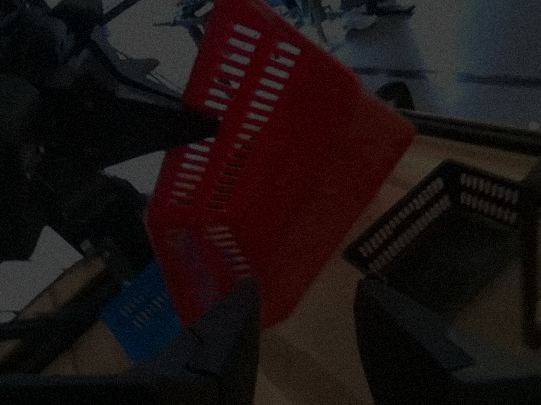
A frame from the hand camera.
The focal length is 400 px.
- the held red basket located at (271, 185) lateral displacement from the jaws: 1.1 centimeters to the left
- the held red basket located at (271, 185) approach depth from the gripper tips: 16.4 centimeters
